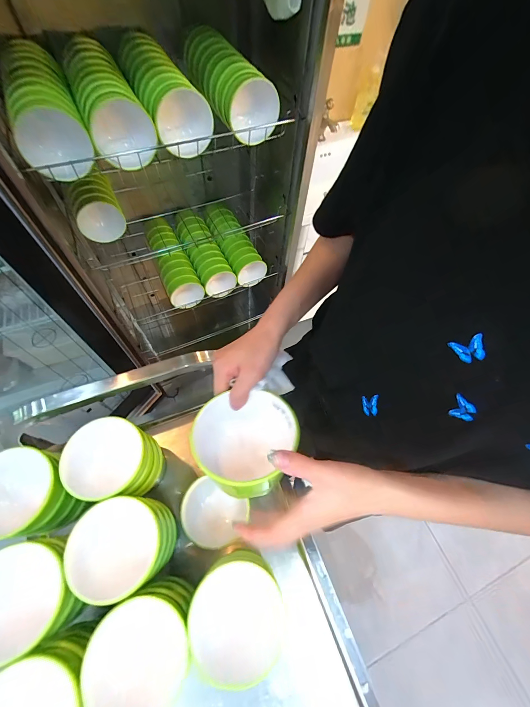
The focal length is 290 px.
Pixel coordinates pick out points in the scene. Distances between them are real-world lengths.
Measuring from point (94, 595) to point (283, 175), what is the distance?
1008 mm

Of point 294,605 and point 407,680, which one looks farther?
point 407,680

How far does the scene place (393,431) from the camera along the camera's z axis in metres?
0.415

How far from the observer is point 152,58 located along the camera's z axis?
558 mm

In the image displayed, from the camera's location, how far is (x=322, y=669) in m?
0.442

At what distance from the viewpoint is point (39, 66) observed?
533 mm

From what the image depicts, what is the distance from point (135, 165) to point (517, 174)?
610mm

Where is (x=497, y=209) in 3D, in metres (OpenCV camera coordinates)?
(0.273, -0.169, 0.338)

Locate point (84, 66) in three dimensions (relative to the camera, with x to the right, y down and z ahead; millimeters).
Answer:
(-375, -597, 600)

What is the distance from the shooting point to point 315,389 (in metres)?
0.443

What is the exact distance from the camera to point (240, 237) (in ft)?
3.128

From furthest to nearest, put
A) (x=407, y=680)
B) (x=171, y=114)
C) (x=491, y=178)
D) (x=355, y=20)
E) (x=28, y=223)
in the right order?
1. (x=407, y=680)
2. (x=355, y=20)
3. (x=171, y=114)
4. (x=28, y=223)
5. (x=491, y=178)

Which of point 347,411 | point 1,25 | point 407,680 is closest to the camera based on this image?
point 347,411

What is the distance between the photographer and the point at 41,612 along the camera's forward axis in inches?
13.83

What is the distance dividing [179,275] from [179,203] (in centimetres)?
34.9

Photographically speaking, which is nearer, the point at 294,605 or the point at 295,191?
the point at 294,605

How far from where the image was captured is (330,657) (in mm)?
449

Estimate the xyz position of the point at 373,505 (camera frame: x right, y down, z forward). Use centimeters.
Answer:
(9.6, 13.5, 25.6)

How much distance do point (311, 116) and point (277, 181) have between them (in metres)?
0.294

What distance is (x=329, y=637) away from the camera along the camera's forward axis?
1.518 feet

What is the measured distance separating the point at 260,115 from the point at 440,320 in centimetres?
55.8

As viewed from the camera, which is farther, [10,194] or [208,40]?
[208,40]

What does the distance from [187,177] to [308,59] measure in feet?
1.688
